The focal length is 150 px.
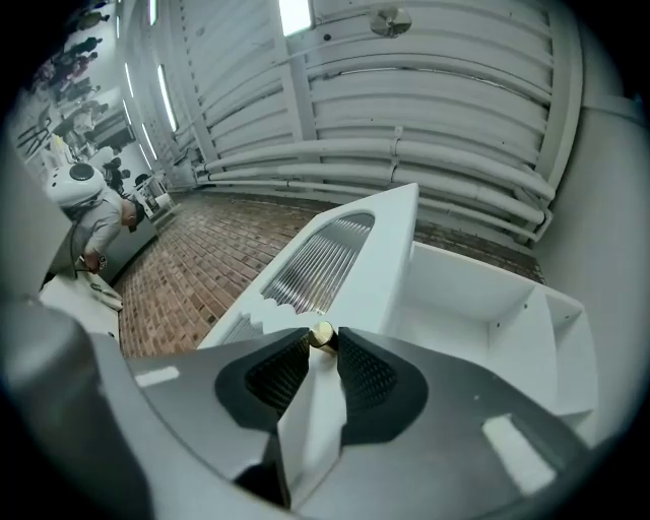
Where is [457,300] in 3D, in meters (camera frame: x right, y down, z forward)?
(0.414, 0.138, 0.384)

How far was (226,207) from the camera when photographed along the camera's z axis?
147.0 centimetres

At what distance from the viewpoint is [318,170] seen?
3.313ft

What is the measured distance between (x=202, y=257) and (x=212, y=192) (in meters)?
1.79

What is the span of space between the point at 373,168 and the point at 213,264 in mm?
1159

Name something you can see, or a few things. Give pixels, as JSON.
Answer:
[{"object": "door", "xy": [341, 253]}, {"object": "brass knob", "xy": [322, 333]}, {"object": "cabinet", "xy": [478, 300]}]

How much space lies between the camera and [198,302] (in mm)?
673

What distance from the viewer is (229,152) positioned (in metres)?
1.85

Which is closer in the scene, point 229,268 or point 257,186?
point 229,268

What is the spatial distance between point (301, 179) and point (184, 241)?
1223 millimetres

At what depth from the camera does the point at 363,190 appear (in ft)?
3.19

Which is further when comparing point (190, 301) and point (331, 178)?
point (331, 178)

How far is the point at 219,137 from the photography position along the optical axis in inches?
67.03

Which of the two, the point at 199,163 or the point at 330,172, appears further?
the point at 199,163

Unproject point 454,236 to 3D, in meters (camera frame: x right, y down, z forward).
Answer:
(0.790, -0.121, 0.774)

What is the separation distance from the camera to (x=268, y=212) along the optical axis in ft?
3.98

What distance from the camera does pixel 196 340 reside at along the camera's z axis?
52.7 cm

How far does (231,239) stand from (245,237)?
0.13m
